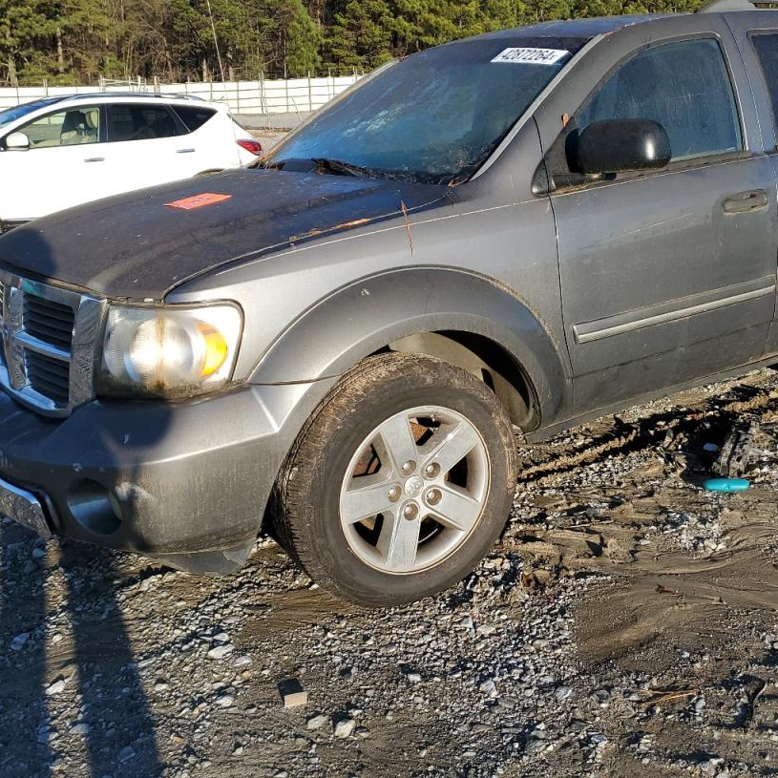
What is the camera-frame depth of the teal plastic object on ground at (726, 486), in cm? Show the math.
Opposite edges: (702, 485), (751, 485)
Actual size across the line of sight ≈ 20.3 cm
Size in the image = 751 - 702 = 49 px
Focal length ≈ 1000 px
Depth = focal length × actual size / size in the image = 1000 × 20.3 / 49 = 414.3 cm
